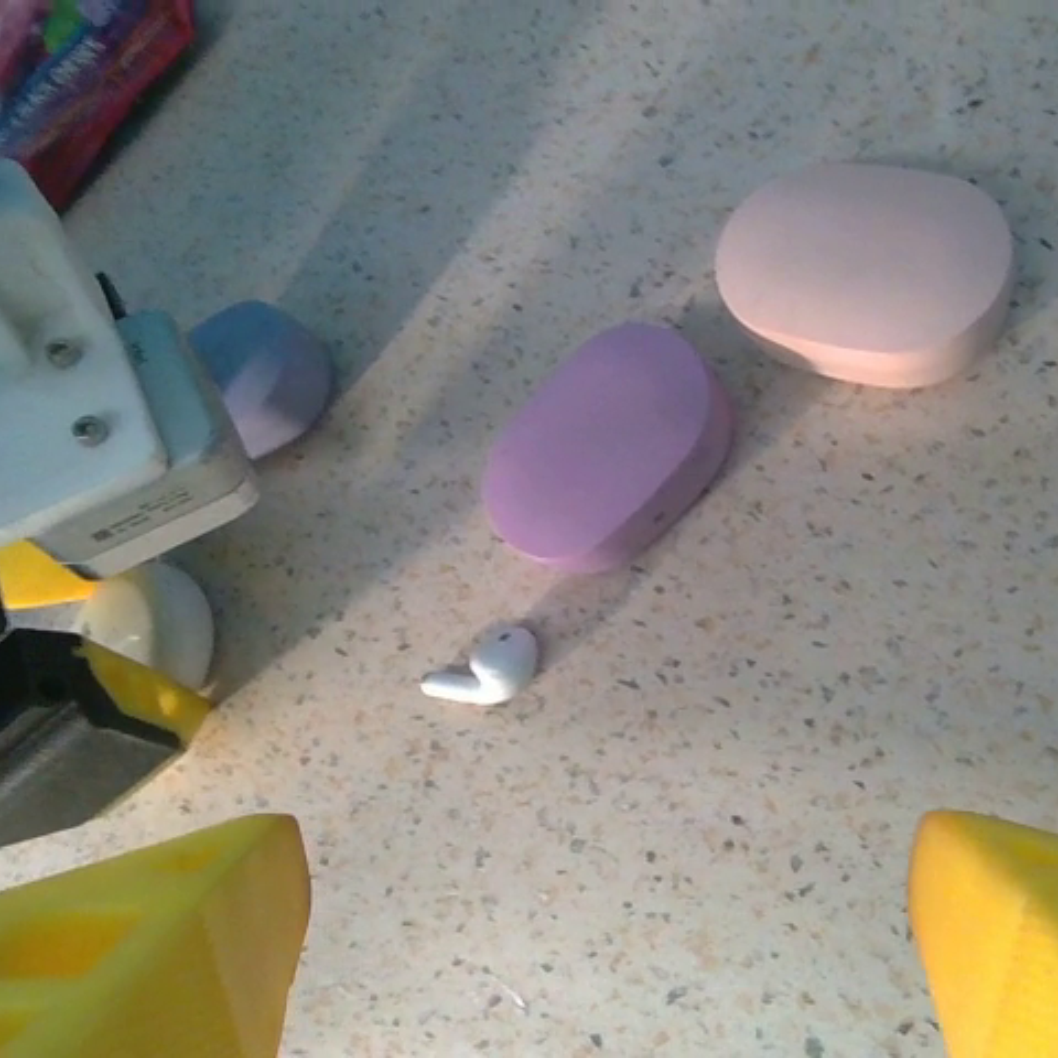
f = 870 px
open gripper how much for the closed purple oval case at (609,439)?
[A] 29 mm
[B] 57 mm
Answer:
[B]
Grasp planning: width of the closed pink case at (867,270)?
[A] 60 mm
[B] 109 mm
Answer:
[A]
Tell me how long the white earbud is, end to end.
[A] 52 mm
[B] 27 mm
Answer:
[B]
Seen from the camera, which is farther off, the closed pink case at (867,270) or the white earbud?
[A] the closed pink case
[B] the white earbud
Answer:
[B]
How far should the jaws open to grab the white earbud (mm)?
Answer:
15 mm
